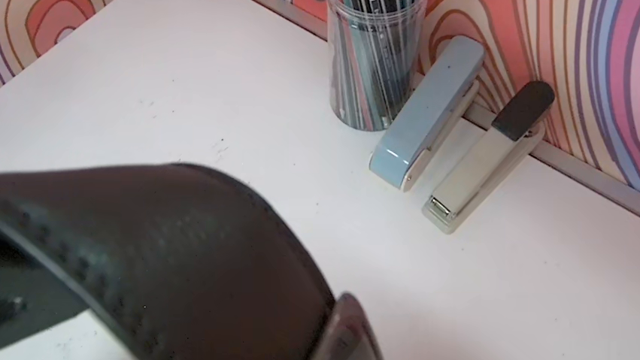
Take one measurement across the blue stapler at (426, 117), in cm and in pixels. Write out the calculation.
Real size ≈ 15.5 cm
Opposite edges: (384, 179), (479, 43)
Size in the image = √((479 - 384)² + (179 - 43)²) = 166 px
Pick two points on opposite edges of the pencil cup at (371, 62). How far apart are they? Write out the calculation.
Real size ≈ 7.8 cm
Opposite edges: (331, 64), (416, 60)
Size in the image = √((416 - 331)² + (64 - 60)²) = 85 px
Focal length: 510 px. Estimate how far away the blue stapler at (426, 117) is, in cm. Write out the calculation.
Distance = focal length · real size / size in the image = 510 · 15.5 / 166 = 47.6 cm
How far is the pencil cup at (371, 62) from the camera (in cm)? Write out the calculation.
Distance = focal length · real size / size in the image = 510 · 7.8 / 85 = 46.8 cm
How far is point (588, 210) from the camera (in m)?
0.452
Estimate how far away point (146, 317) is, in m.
0.079
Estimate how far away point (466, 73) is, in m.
0.479
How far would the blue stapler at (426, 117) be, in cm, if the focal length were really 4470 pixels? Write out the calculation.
Distance = focal length · real size / size in the image = 4470 · 15.5 / 166 = 417.4 cm
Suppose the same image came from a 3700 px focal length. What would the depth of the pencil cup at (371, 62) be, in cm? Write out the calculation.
Distance = focal length · real size / size in the image = 3700 · 7.8 / 85 = 339.5 cm
